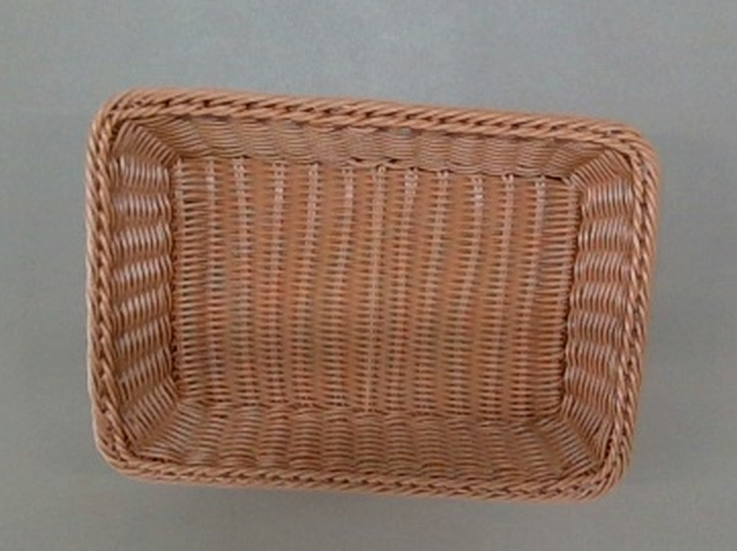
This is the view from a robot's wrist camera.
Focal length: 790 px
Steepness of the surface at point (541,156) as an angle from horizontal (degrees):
66
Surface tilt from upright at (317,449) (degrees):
23
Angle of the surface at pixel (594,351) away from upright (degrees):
19
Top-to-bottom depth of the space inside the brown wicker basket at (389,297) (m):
0.058
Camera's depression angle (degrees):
82
